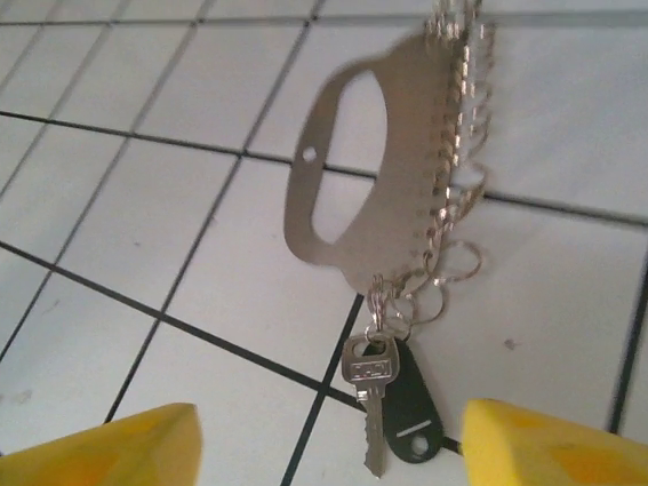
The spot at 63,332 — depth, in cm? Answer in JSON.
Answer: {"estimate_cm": 25.3}
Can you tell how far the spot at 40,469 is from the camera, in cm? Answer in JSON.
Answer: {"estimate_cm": 6.6}
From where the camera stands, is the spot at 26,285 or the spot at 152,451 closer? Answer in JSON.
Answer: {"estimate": "spot at 152,451"}
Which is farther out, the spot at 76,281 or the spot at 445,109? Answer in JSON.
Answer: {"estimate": "spot at 76,281"}
